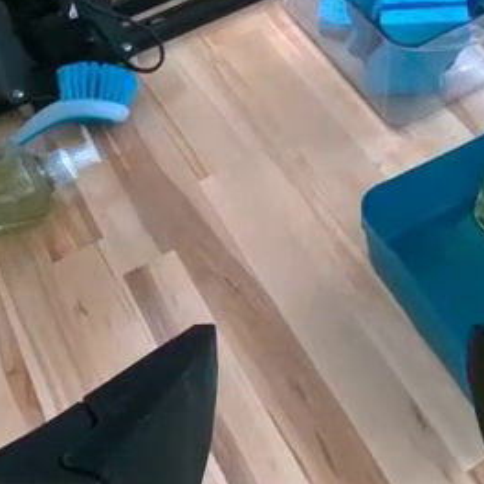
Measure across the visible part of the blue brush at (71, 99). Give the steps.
True size: about 4.7 cm
Endpoints: (64, 67), (77, 122)
Size in the image = sqrt((77 - 64)^2 + (122 - 67)^2) = 57 px
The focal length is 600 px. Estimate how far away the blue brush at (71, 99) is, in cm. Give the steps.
Depth = focal length * true size / size in the image = 600 * 4.7 / 57 = 49.5 cm
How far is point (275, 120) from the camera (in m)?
0.530
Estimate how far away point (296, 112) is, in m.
0.533
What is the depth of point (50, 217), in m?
0.489
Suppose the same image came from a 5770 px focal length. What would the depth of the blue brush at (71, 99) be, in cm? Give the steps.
Depth = focal length * true size / size in the image = 5770 * 4.7 / 57 = 475.8 cm
